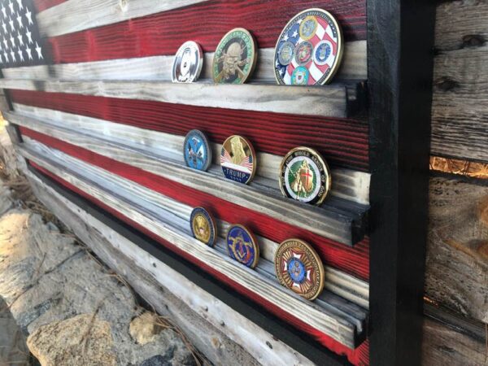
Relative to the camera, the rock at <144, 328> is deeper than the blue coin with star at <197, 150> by 23.4 cm.
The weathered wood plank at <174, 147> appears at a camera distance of 63.1 cm.
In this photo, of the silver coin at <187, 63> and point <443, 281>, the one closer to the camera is point <443, 281>.
